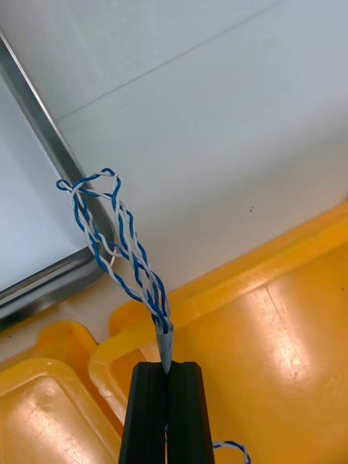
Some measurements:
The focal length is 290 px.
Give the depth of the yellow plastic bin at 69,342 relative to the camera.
The z-distance from the camera to the yellow plastic bin at 69,342 is 23.9 centimetres.
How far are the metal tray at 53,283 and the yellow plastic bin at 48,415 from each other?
The yellow plastic bin at 48,415 lies at a distance from the metal tray at 53,283 of about 14.8 centimetres.
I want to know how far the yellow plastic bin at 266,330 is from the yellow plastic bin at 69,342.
Measured in 3D, the distance from the yellow plastic bin at 266,330 to the yellow plastic bin at 69,342 is 18.3 centimetres.
